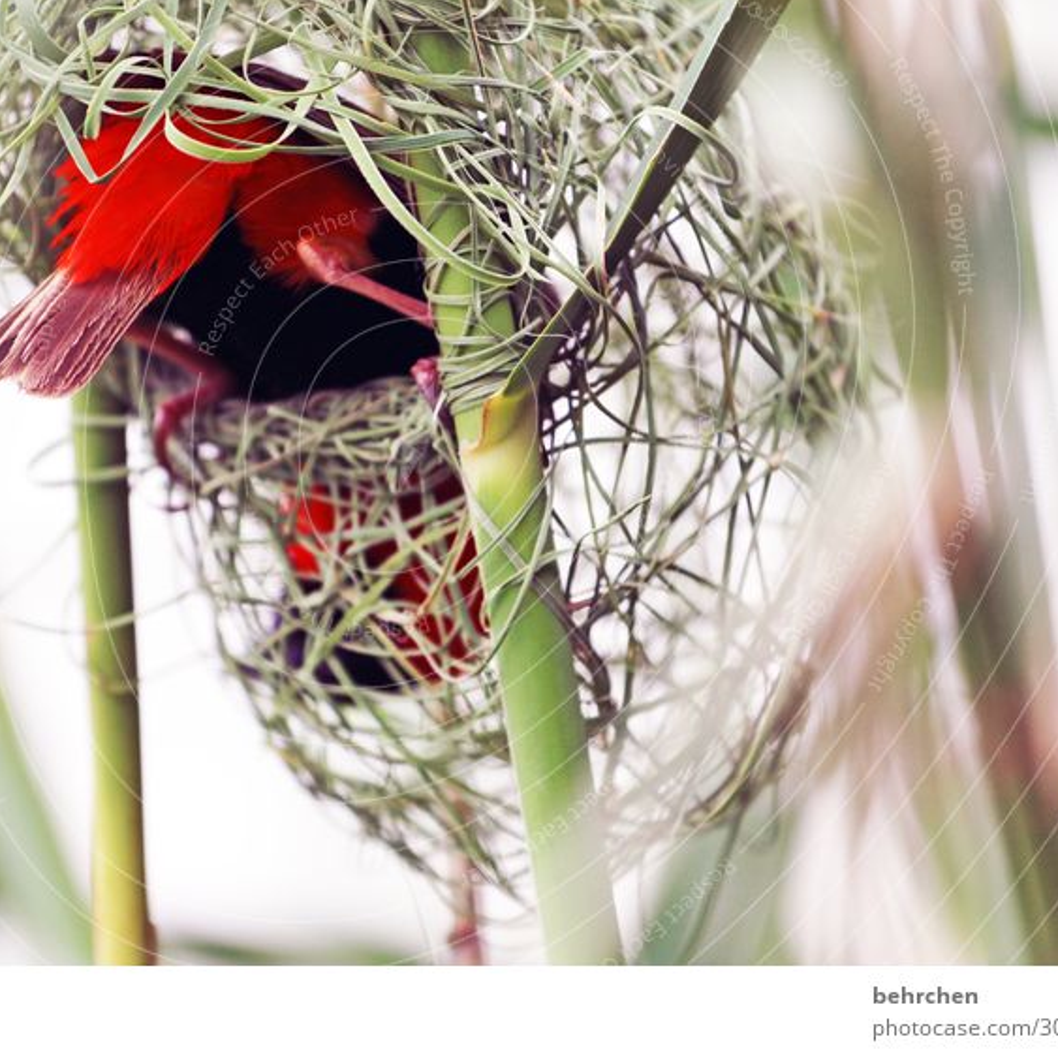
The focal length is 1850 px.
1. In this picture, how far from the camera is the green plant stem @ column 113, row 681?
28.7 centimetres
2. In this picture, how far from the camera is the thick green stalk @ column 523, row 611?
24.7 centimetres
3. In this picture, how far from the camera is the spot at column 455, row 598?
25.8 centimetres
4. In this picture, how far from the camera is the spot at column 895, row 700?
28.7 centimetres
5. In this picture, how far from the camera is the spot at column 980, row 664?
29.0 centimetres
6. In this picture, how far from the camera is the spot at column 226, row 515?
28.2 centimetres
